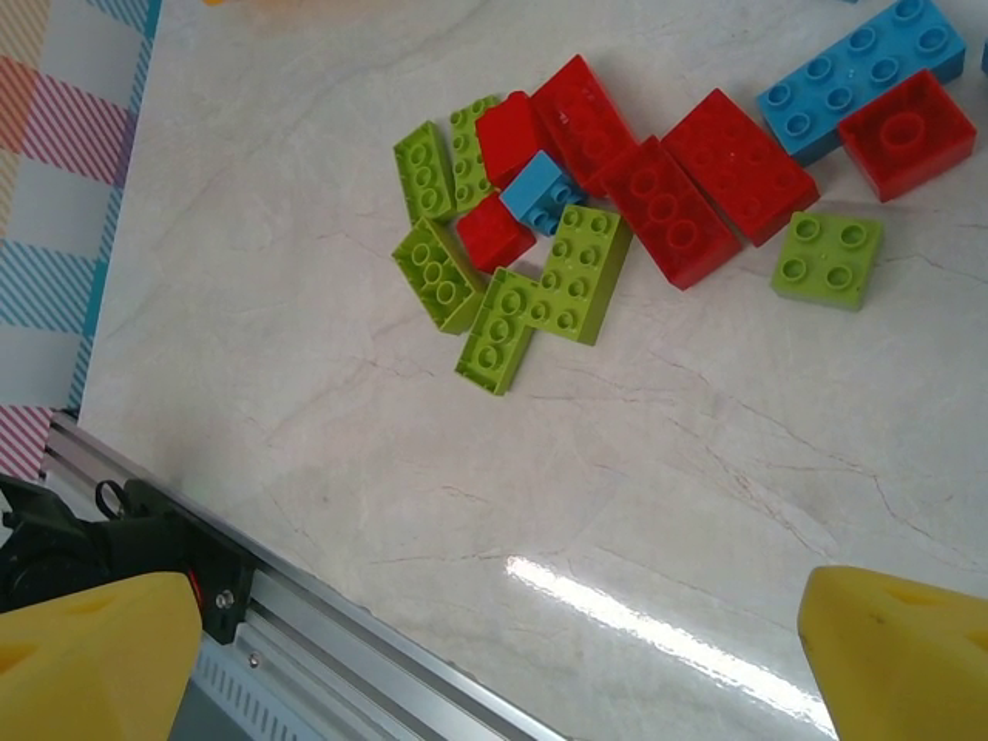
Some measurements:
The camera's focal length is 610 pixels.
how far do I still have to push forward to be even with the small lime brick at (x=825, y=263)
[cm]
15.9 centimeters.

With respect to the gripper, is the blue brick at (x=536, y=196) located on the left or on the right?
Right.

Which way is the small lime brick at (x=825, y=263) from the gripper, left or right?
Right.

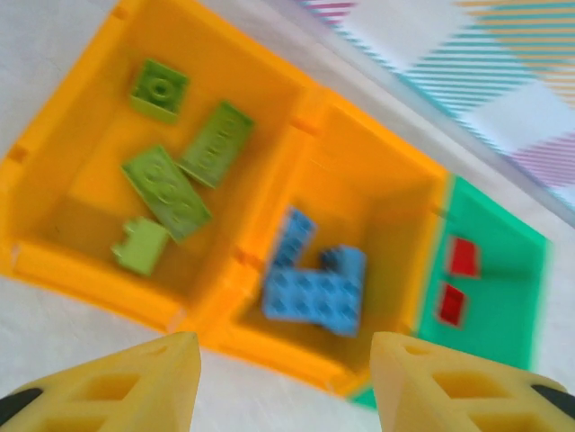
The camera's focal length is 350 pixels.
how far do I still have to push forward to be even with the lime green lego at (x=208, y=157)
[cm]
18.2 centimeters.

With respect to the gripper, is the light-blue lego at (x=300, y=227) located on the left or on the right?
Right.

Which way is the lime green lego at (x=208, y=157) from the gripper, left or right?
Left.

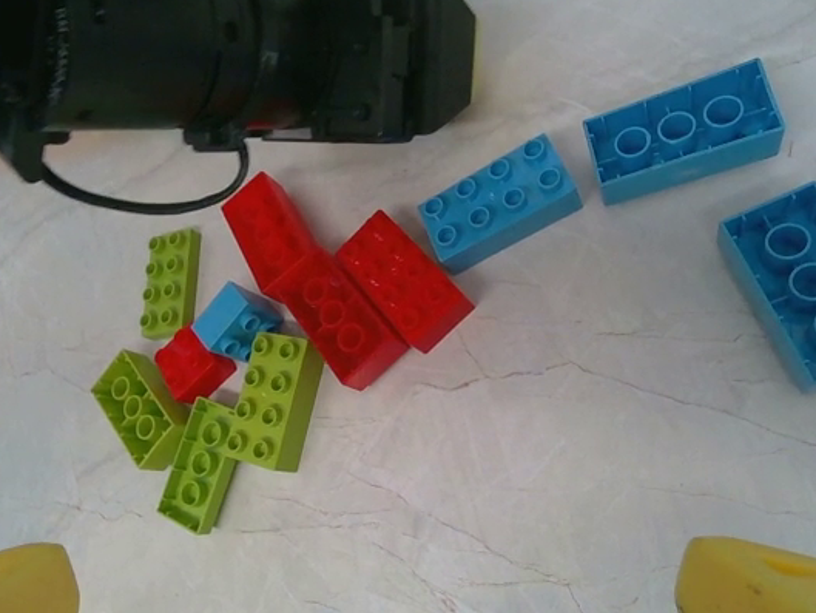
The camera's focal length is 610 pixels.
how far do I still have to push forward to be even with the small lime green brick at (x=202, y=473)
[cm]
18.3 centimeters.

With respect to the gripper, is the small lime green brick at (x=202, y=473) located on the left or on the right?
Left.

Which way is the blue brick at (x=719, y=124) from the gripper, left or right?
Right.

